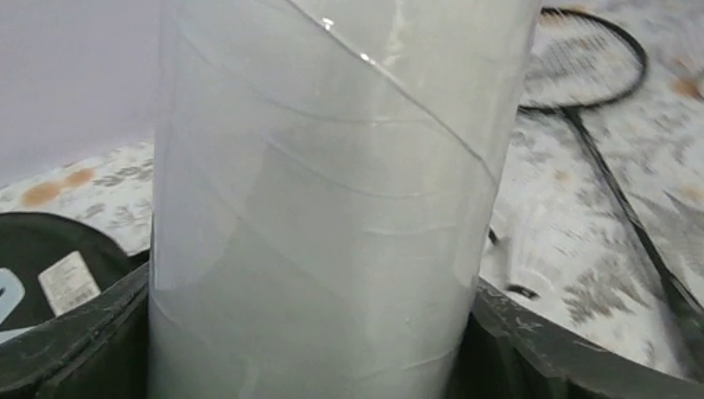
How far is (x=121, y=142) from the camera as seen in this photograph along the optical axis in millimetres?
634

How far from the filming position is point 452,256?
8.6 cm

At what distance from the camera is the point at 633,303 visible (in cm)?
40.3

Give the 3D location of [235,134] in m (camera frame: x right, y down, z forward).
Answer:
(-0.015, -0.008, 0.074)

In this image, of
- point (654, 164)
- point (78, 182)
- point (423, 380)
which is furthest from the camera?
point (78, 182)

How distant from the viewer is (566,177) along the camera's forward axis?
50.9 cm

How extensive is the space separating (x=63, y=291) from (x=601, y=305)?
391mm

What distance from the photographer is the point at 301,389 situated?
0.084 m

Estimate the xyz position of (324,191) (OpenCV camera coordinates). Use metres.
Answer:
(-0.003, -0.001, 0.075)

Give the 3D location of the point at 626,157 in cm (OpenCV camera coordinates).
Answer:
(23.3, -3.6, 51.9)

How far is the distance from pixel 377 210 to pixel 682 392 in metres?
0.040

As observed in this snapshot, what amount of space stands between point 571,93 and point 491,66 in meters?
0.567

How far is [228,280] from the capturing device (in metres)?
0.081

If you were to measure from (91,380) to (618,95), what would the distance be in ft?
1.933

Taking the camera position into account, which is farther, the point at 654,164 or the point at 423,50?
the point at 654,164

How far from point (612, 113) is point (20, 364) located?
581mm

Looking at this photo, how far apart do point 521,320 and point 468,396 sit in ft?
0.075

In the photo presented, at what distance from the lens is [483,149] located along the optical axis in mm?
82

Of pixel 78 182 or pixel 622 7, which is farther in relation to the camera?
pixel 622 7

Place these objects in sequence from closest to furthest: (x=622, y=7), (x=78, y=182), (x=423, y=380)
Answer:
1. (x=423, y=380)
2. (x=78, y=182)
3. (x=622, y=7)

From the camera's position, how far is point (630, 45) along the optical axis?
656 mm

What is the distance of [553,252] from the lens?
445 mm

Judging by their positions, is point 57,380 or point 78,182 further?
point 78,182
